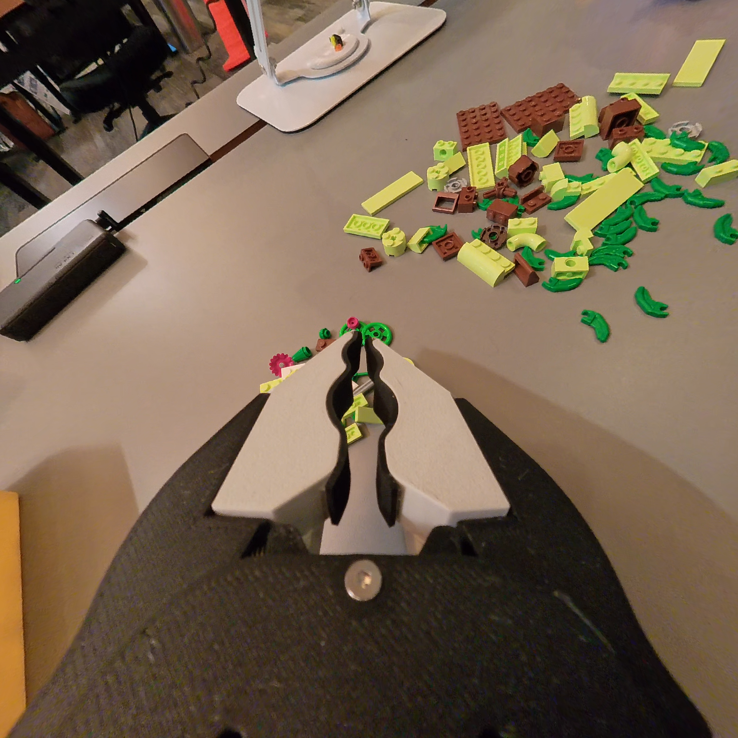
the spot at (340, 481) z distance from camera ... 7.0 centimetres
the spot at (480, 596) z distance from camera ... 4.8 centimetres
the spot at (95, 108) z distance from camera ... 143.1 centimetres
